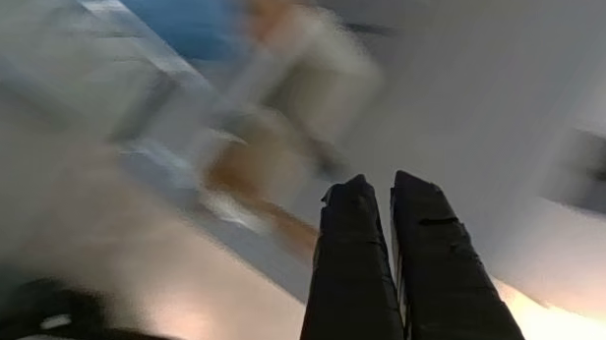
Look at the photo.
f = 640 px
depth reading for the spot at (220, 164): 47.7 cm.
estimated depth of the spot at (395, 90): 51.7 cm.
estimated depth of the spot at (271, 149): 49.5 cm.
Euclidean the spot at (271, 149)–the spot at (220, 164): 4.2 cm.
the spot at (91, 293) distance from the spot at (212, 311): 21.9 cm.
